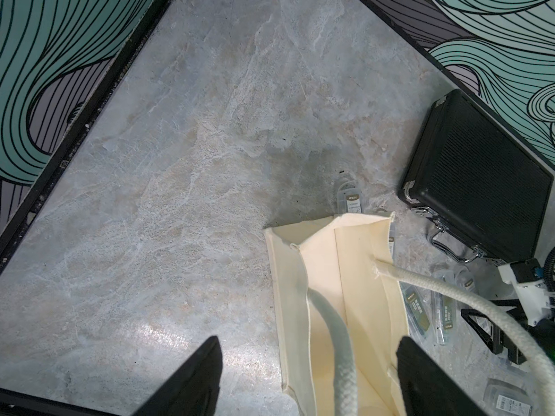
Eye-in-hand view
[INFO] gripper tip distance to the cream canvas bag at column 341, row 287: 0.300 m
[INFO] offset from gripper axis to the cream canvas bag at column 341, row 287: 0.053 m right, then 0.189 m down
